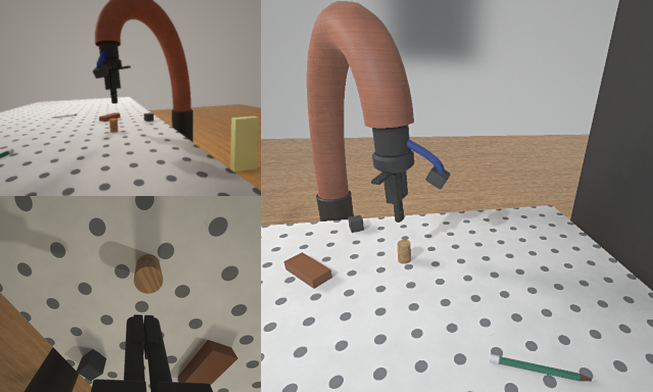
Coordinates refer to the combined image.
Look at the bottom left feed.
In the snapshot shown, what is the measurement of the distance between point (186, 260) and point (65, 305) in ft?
0.524

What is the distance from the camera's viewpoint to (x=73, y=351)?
0.835 feet

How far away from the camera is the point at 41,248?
178 mm

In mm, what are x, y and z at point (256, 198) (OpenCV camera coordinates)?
(109, -82, 141)

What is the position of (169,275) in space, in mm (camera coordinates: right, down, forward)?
(43, -21, 181)

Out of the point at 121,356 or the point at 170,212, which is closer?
the point at 170,212

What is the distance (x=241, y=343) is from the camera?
219mm

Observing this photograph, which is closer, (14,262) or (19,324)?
(14,262)

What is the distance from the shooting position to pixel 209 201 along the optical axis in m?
0.144

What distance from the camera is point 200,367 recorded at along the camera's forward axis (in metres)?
0.222

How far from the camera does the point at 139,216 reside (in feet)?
0.509

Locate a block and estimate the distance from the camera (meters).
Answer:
[91, 365], 0.228 meters

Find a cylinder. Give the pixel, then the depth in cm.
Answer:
(148,274), 14.1 cm

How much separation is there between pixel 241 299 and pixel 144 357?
153 mm

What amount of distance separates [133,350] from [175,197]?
5.39 inches

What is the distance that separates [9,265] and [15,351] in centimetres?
171.5

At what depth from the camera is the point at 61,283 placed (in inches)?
7.78

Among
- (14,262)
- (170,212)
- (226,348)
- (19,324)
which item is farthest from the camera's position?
(19,324)

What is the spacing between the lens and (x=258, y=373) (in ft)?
0.804
